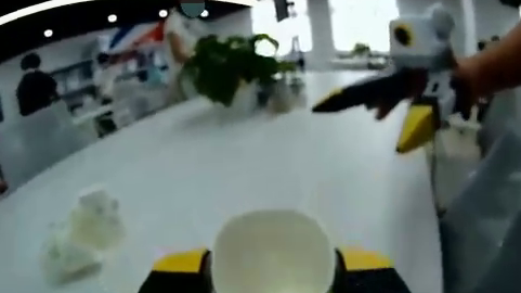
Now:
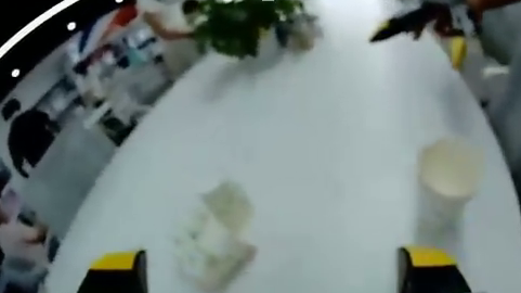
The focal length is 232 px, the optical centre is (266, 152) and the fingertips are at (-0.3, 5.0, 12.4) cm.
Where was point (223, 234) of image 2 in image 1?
[70, 233]
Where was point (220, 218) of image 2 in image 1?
[80, 222]
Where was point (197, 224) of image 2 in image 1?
[67, 219]
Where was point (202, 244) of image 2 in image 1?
[57, 236]
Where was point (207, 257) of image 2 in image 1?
[51, 247]
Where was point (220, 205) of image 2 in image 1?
[90, 213]
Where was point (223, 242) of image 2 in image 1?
[67, 240]
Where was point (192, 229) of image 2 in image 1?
[62, 222]
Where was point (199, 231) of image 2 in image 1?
[64, 225]
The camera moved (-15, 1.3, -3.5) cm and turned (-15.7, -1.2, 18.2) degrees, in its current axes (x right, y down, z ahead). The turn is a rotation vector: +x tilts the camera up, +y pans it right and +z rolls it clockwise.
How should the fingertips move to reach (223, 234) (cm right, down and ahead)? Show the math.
In image 1: (70, 233)
Lens distortion: too large to triangulate
Depth by eye ≈ 26.8 cm
Right of the camera ≈ -5.2 cm
Down from the camera ≈ 10.0 cm
From the fingertips = (right, down, depth) - fingertips = (-5.2, 10.0, 26.8) - (-0.3, 5.0, 12.4) = (-4.9, 5.0, 14.4) cm
Between the fingers? no
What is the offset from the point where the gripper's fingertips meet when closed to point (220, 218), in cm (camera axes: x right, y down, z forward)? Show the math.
In image 1: (80, 222)
Lens distortion: too large to triangulate
Depth by eye ≈ 31.1 cm
Right of the camera ≈ -6.4 cm
Down from the camera ≈ 9.2 cm
From the fingertips = (right, down, depth) - fingertips = (-6.4, 9.2, 31.1) - (-0.3, 5.0, 12.4) = (-6.1, 4.2, 18.7) cm
Between the fingers? no
